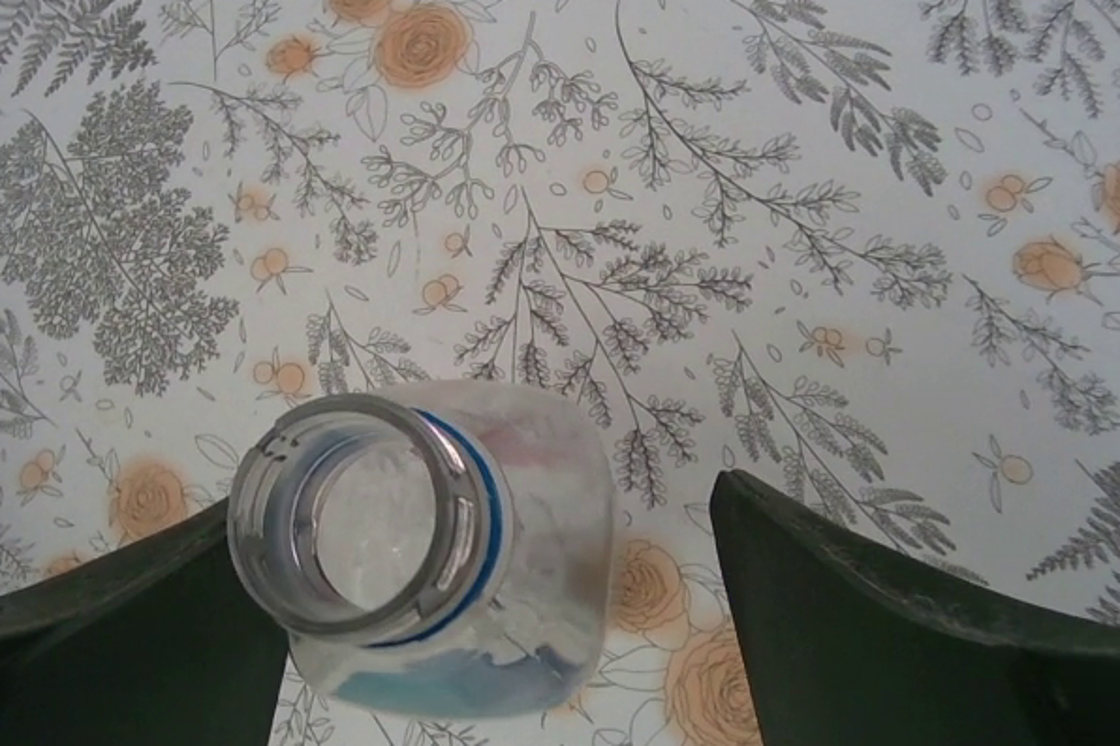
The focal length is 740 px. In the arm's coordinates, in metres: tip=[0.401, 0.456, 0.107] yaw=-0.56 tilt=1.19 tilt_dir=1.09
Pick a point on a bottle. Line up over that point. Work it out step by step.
Bottle: pixel (420, 528)
Where the gripper would land: (513, 484)
Error right in the image: about 0.000 m
Error up in the image: about -0.015 m
Image right, in the arm's axes = (cos(yaw), sin(yaw)) = (cos(-0.56), sin(-0.56)) = (0.847, -0.531)
Image up, in the arm's axes = (-sin(yaw), cos(yaw)) = (0.531, 0.847)
Move = error right * image right + error up * image up = 0.000 * (0.847, -0.531) + (-0.015) * (0.531, 0.847) = (-0.008, -0.013) m
New position = tip + move = (0.401, 0.456) + (-0.008, -0.013) = (0.393, 0.443) m
Distance to move = sqrt((-0.008)^2 + (-0.013)^2) = 0.015 m
Lined up before the move (within 0.02 m)? 0.015 < 0.02, so yes
